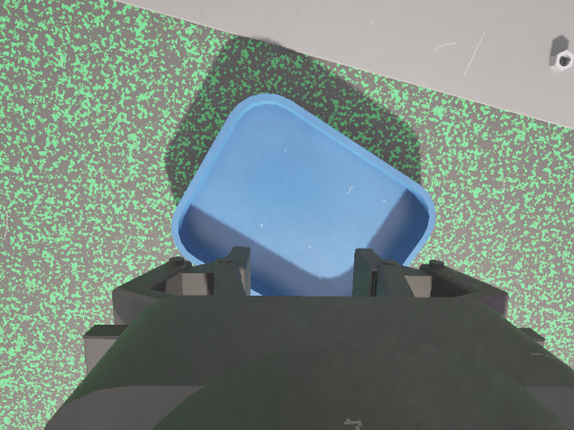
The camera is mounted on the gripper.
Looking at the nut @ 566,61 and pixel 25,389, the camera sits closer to the nut @ 566,61.
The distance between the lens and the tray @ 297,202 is 21.4 centimetres.
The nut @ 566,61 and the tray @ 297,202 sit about 17.2 centimetres from each other.
